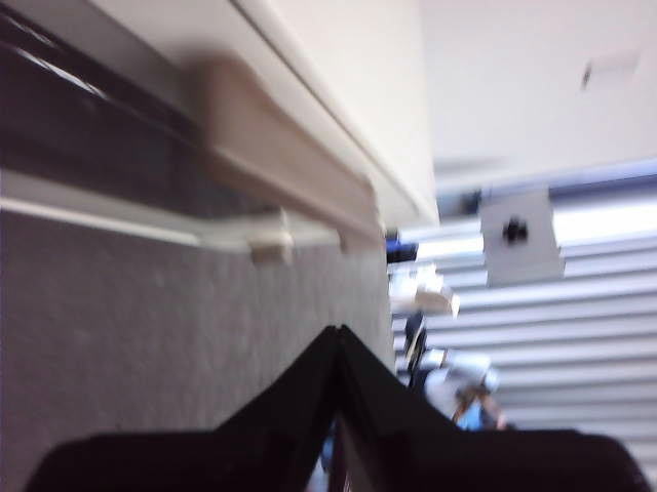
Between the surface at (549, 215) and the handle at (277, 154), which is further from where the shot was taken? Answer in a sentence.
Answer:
Seen from the camera, of the handle at (277, 154) and the surface at (549, 215) the further one is the surface at (549, 215).
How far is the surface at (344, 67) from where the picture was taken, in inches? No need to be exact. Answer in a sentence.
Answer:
In this image, the depth of the surface at (344, 67) is roughly 6in.
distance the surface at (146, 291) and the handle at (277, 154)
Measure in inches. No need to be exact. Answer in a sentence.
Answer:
A straight line from the surface at (146, 291) to the handle at (277, 154) would be 10in long.
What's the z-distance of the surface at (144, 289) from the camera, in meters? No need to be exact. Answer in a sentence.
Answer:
From where the picture was taken, the surface at (144, 289) is about 0.34m away.
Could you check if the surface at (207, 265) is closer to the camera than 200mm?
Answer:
nope
